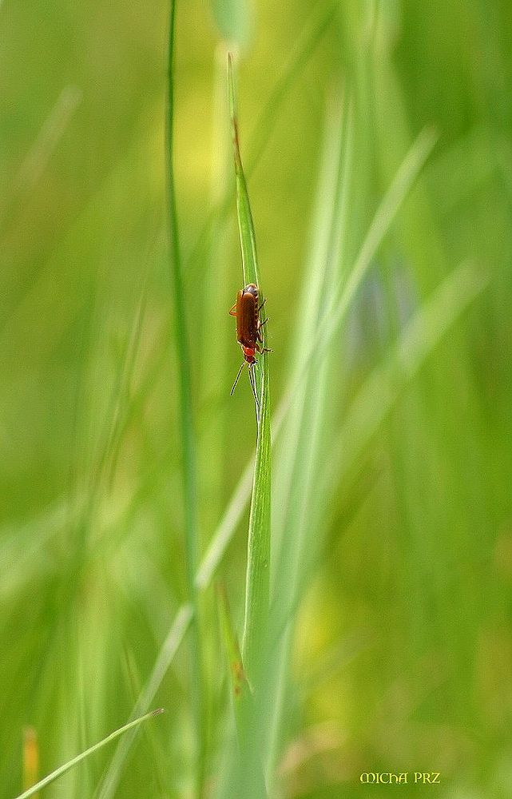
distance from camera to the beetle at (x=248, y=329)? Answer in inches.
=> About 6.0 in
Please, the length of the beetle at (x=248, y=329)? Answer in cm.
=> About 1.4 cm
